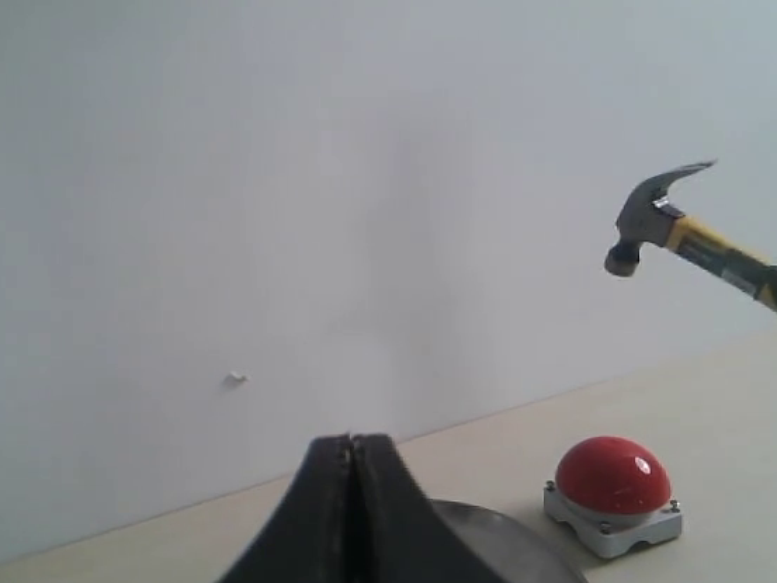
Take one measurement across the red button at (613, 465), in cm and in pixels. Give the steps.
True size: about 6.5 cm
Edges: (613, 437), (613, 513)
Size in pixels = 513 - 437 = 76 px
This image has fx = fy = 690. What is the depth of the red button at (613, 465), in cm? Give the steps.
Distance from the camera = focal length * true size / size in pixels = 690 * 6.5 / 76 = 59.0 cm
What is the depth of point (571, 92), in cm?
71.8
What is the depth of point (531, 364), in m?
0.802
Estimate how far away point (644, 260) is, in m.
0.818
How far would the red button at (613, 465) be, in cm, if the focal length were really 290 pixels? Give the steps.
Distance from the camera = focal length * true size / size in pixels = 290 * 6.5 / 76 = 24.8 cm
